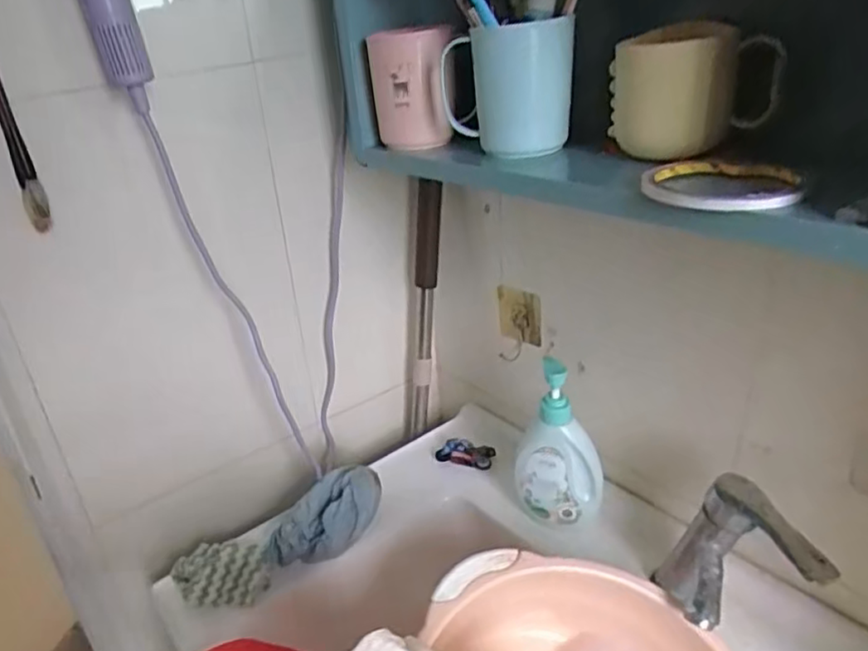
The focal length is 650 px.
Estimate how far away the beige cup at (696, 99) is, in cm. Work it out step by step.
Edges: (610, 90), (779, 90)
True span ≈ 11.6 cm
Apparent span = 779 - 610 = 169 px
Depth = focal length * true span / apparent span = 650 * 11.6 / 169 = 44.6 cm
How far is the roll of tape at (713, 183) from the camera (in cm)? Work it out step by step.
Edges: (640, 181), (805, 192)
True span ≈ 9.9 cm
Apparent span = sqrt((805 - 640)^2 + (192 - 181)^2) = 165 px
Depth = focal length * true span / apparent span = 650 * 9.9 / 165 = 39.0 cm
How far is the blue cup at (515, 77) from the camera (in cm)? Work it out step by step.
Edges: (507, 24), (507, 158)
True span ≈ 10.7 cm
Apparent span = 158 - 24 = 134 px
Depth = focal length * true span / apparent span = 650 * 10.7 / 134 = 51.9 cm
